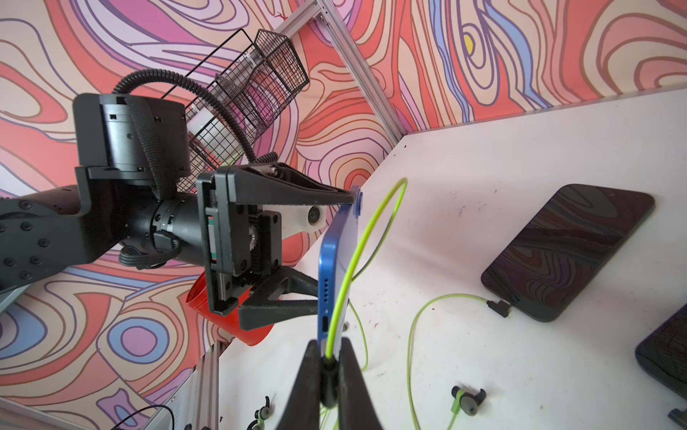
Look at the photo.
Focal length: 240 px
sensor-to-pixel (562, 203) distance:
269 mm
pixel (352, 39) distance from lens:
621 mm
pixel (139, 283) depth estimate:
522 mm
camera range to pixel (374, 132):
710 mm
lens-to-pixel (575, 304) distance:
213 mm
